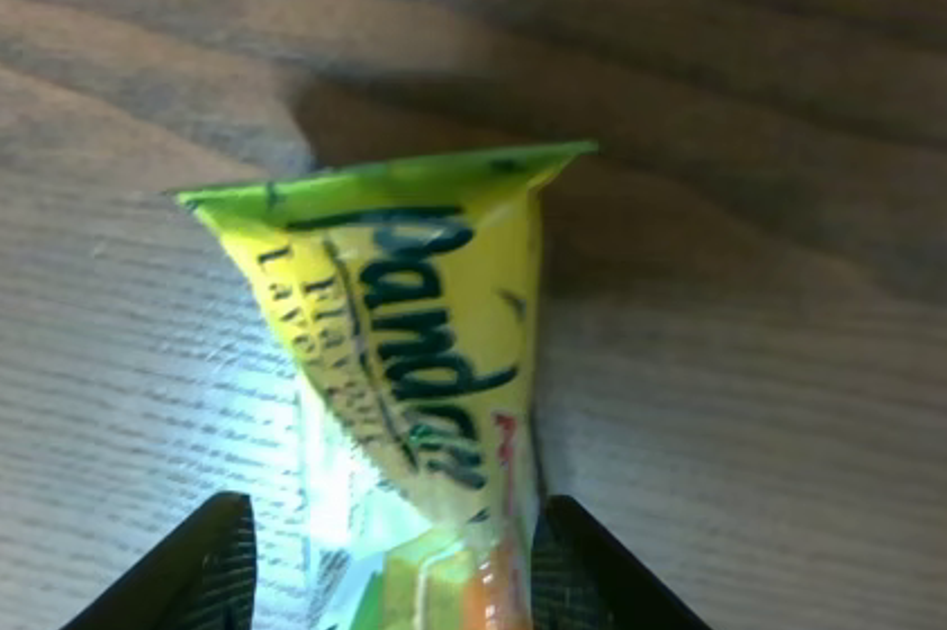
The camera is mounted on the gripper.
Which way and how far, horizontally and vertically, to line the fingers up with the yellow packet @ 385,250?

right: 0.1 centimeters and up: 3.6 centimeters

If the hand keeps moving straight where it points, how far until the fingertips are level with the yellow packet @ 385,250?

about 0.9 centimeters

